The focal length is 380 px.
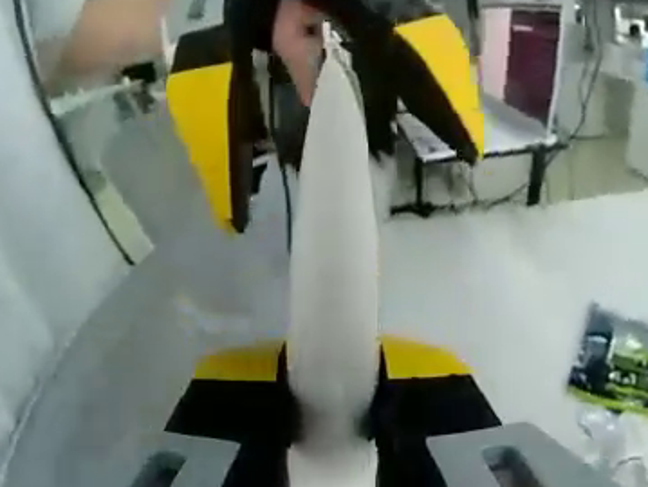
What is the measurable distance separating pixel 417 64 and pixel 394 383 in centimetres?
8.9

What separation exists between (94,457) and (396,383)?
0.370 meters

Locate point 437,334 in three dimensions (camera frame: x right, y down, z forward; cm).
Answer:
(13.0, 10.9, 42.4)

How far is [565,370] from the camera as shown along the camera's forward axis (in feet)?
1.121

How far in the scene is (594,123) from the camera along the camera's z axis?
9.154 ft

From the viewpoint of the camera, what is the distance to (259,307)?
49.4 cm

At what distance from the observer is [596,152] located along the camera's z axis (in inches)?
105.16

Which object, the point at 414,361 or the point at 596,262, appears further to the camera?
the point at 596,262

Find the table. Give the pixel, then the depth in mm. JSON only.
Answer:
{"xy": [520, 280], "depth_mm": 484}

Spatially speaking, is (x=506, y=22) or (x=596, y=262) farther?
(x=506, y=22)

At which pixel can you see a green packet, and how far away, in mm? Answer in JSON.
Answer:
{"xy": [620, 361], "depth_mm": 323}

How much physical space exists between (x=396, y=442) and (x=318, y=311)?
32 mm

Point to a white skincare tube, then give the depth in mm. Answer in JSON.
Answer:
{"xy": [331, 244], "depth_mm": 77}

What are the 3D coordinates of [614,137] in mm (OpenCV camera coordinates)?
(2737, -854, 2734)

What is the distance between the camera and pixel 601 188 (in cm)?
214.9

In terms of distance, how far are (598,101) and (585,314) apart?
11.196 ft

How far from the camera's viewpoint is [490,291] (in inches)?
18.73

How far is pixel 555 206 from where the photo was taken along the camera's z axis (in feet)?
2.110

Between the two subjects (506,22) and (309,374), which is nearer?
(309,374)

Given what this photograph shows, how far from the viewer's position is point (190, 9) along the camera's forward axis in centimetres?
11.6
